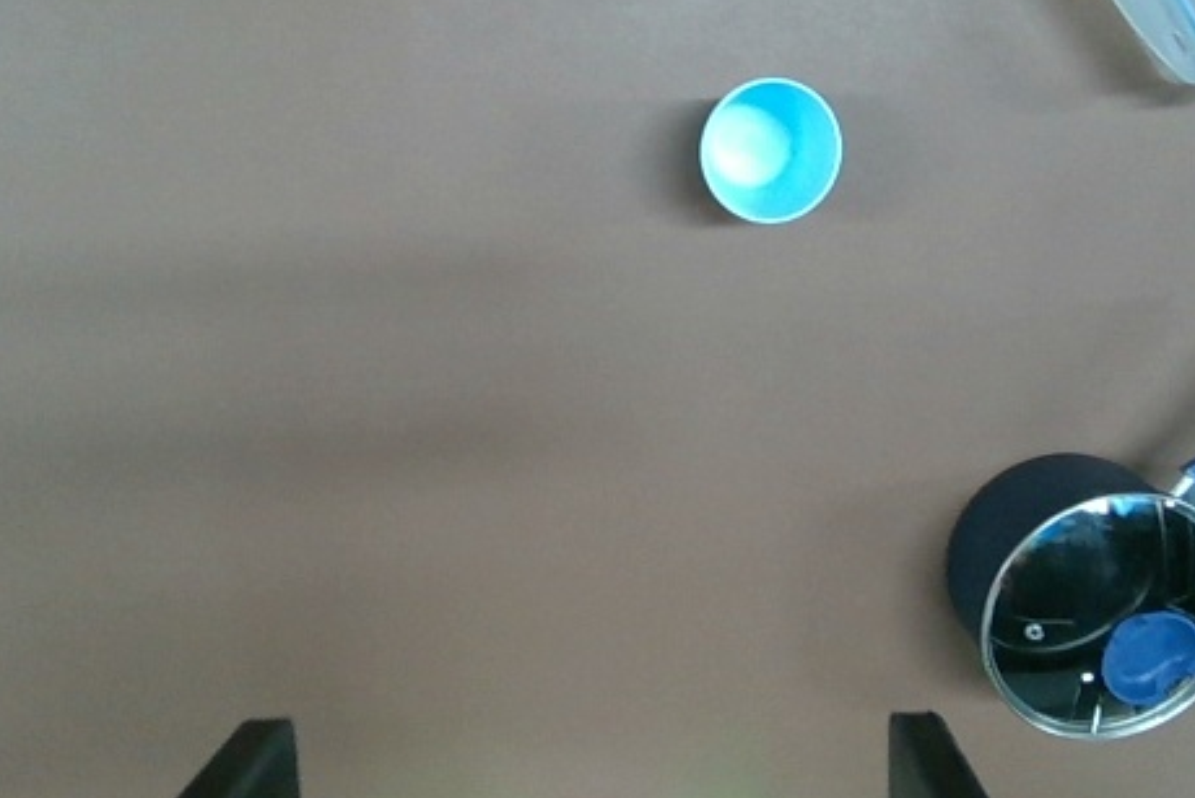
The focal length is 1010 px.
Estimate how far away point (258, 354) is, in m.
0.628
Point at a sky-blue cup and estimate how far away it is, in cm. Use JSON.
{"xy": [770, 149], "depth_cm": 60.8}
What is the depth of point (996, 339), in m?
0.657
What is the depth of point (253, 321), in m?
0.622
